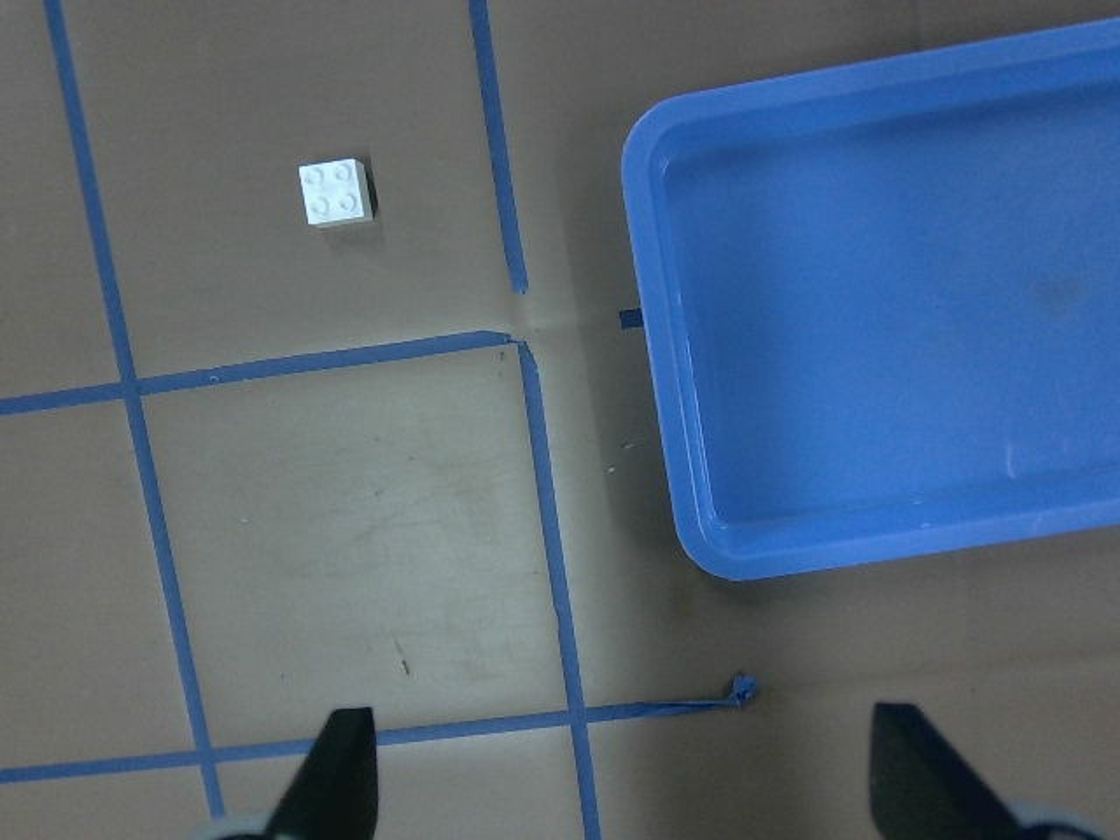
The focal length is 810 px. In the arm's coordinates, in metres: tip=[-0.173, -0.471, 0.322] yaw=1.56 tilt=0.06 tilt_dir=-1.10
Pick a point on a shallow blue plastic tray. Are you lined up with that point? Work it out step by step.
Shallow blue plastic tray: pixel (877, 244)
Where the gripper would land: (615, 446)
Offset right in the image ≈ 0.148 m
Offset up in the image ≈ 0.116 m
Image right, in the arm's axes = (cos(yaw), sin(yaw)) = (cos(1.56), sin(1.56)) = (0.011, 1.000)
Image up, in the arm's axes = (-sin(yaw), cos(yaw)) = (-1.000, 0.011)
Move = offset right · image right + offset up · image up = 0.148 · (0.011, 1.000) + 0.116 · (-1.000, 0.011) = (-0.114, 0.149) m
Target = tip + move = (-0.173, -0.471) + (-0.114, 0.149) = (-0.287, -0.322) m
Distance to move = √((-0.114)² + 0.149²) = 0.188 m
Lined up (within 0.02 m)? 0.188 ≥ 0.02, so no
